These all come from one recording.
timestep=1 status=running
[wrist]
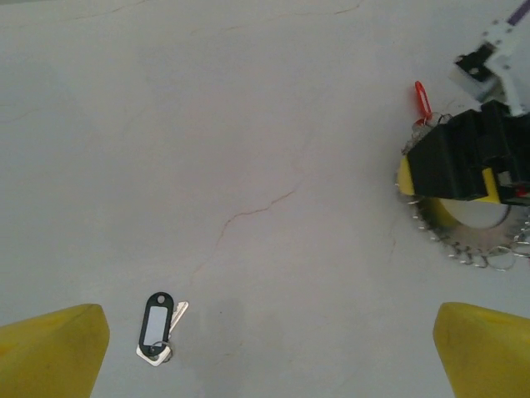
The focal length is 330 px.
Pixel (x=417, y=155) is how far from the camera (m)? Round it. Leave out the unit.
0.27
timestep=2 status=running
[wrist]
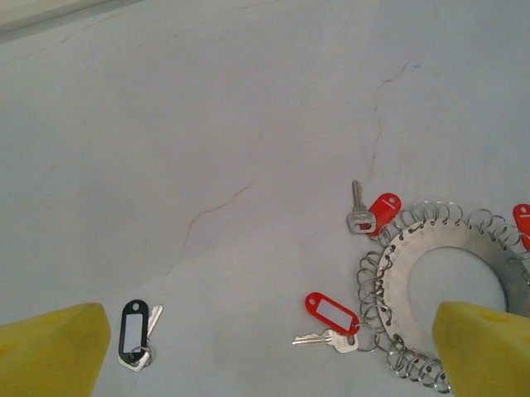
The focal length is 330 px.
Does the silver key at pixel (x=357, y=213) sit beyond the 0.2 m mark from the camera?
yes
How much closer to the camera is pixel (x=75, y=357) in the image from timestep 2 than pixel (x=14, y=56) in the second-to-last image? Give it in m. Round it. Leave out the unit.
0.25
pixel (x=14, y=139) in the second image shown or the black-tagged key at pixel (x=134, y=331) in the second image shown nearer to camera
black-tagged key at pixel (x=134, y=331) in the second image shown
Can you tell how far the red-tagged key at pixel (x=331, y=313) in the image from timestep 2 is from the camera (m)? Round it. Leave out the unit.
0.27
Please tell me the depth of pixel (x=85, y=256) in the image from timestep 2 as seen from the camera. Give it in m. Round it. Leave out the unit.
0.29
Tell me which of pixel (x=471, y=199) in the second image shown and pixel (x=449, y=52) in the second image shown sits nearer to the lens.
pixel (x=471, y=199) in the second image shown
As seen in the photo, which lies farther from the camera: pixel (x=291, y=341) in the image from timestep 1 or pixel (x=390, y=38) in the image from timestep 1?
pixel (x=390, y=38) in the image from timestep 1
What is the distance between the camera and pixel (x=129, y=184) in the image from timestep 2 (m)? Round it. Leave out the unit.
0.32
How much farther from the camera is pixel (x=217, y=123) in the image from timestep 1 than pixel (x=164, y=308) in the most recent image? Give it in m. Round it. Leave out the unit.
0.06
